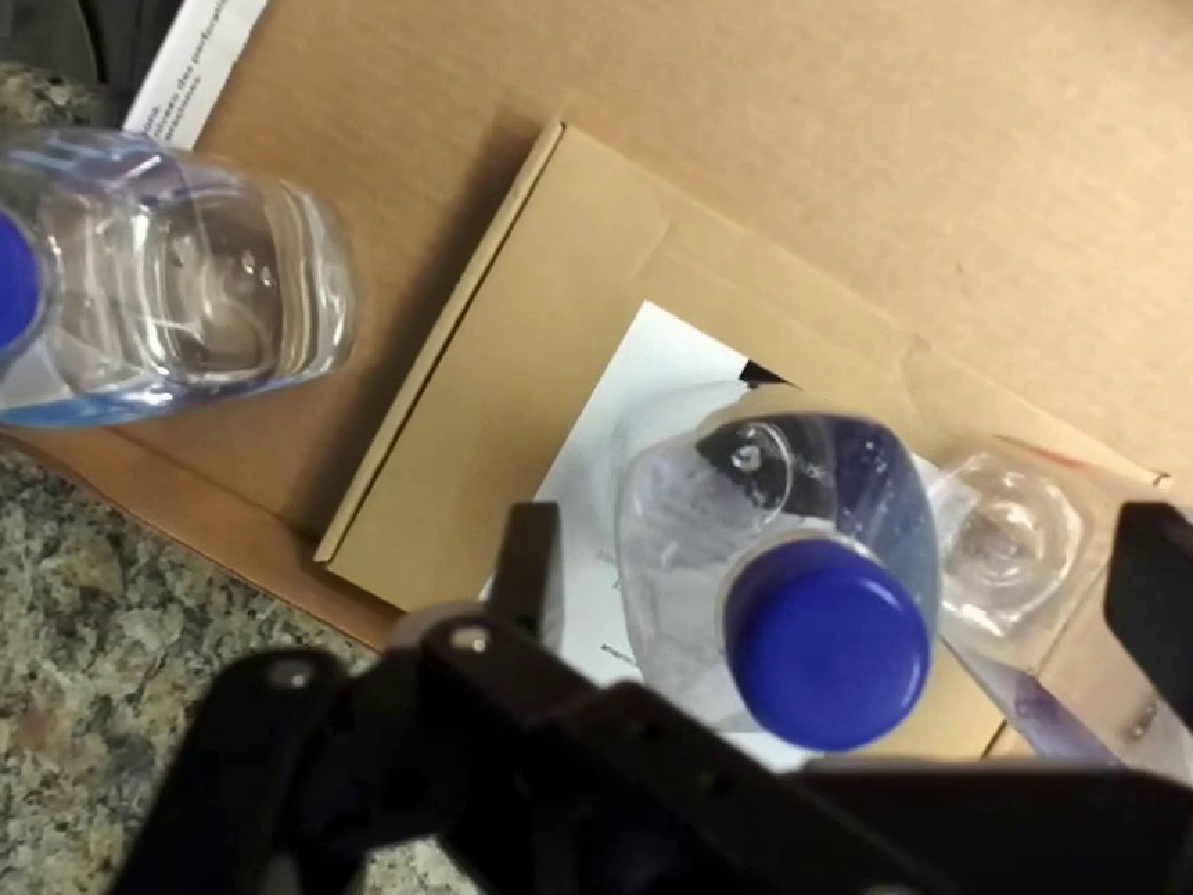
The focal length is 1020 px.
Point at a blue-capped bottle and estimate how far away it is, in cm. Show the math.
Position in the image: (108, 280)
Endpoints: (66, 127), (79, 425)
Apparent size = sqrt((79 - 66)**2 + (425 - 127)**2) = 298 px
Physical size ~ 6.2 cm
Depth = focal length * physical size / apparent size = 1020 * 6.2 / 298 = 21.2 cm
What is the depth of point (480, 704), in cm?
10.5
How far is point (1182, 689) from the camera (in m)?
0.14
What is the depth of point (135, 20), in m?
1.18
